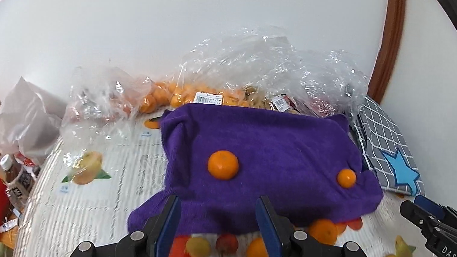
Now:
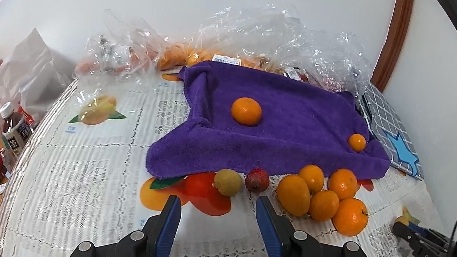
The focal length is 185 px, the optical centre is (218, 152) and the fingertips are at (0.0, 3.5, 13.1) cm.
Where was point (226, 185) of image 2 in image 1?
[197, 251]
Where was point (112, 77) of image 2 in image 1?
[97, 129]
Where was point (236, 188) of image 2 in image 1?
[207, 252]
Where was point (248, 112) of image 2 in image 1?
[223, 169]
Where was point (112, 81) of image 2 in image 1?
[97, 134]
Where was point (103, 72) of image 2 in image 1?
[89, 123]
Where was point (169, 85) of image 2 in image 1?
[151, 134]
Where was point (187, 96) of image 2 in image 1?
[166, 151]
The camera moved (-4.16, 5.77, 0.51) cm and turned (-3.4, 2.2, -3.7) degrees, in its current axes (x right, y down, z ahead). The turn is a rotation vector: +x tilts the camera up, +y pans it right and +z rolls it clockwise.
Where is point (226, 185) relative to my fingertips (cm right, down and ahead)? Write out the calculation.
In image 1: (197, 251)
Lens distortion: too large to triangulate
Depth by eye ≈ 16.1 cm
Right of the camera = (x − centre x) × depth ÷ focal length = (226 − 218) × 16.1 ÷ 185 = 0.7 cm
Down from the camera = (y − centre y) × depth ÷ focal length = (185 − 152) × 16.1 ÷ 185 = 2.9 cm
Offset = (right, down, depth) − fingertips = (0.7, 2.9, 16.1) − (0.0, 3.5, 13.1) = (0.7, -0.6, 3.0) cm
Would the fingertips close on that exact spot? no
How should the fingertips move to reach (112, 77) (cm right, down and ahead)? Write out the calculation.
In image 1: (97, 129)
Lens distortion: too large to triangulate
Depth by eye ≈ 24.5 cm
Right of the camera ≈ -17.1 cm
Down from the camera ≈ -12.2 cm
Offset = (right, down, depth) − fingertips = (-17.1, -12.2, 24.5) − (0.0, 3.5, 13.1) = (-17.1, -15.7, 11.4) cm
Would the fingertips close on that exact spot? no
